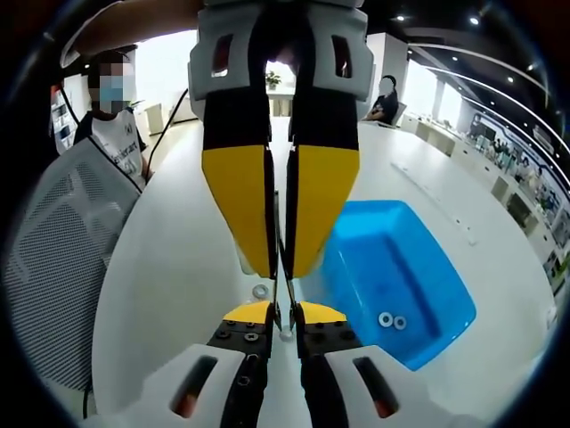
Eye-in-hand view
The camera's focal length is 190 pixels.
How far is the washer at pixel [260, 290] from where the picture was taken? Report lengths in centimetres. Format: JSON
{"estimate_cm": 16.8}
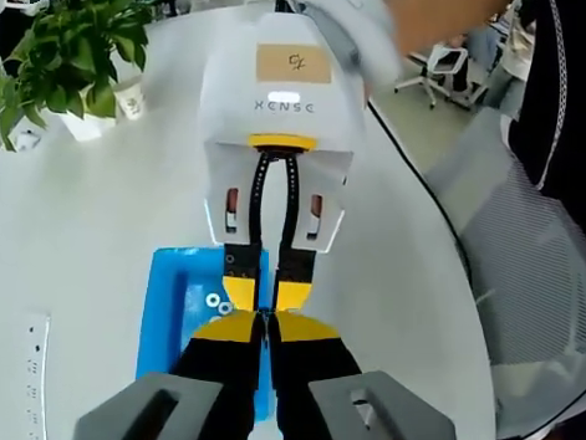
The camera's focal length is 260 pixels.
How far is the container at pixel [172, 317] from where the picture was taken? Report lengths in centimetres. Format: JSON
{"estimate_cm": 25.5}
